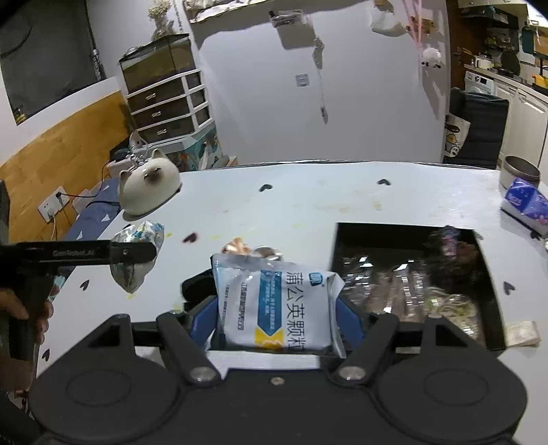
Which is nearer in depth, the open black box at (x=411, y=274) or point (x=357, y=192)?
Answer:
open black box at (x=411, y=274)
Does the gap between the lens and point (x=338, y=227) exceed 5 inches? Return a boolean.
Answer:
True
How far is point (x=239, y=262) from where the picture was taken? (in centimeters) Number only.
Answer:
13.0
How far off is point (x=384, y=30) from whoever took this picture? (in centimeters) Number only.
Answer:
71.7
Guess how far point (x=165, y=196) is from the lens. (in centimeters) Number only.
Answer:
59.1
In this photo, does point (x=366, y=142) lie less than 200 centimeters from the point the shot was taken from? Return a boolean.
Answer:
True
